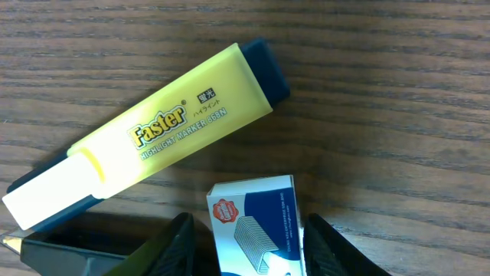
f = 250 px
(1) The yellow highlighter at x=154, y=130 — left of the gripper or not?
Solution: Yes.
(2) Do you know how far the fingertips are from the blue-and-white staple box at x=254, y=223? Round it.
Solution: 1 centimeter.
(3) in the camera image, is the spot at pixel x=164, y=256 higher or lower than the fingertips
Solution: The spot at pixel x=164, y=256 is lower in the camera image.
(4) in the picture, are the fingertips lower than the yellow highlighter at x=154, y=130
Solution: Yes.
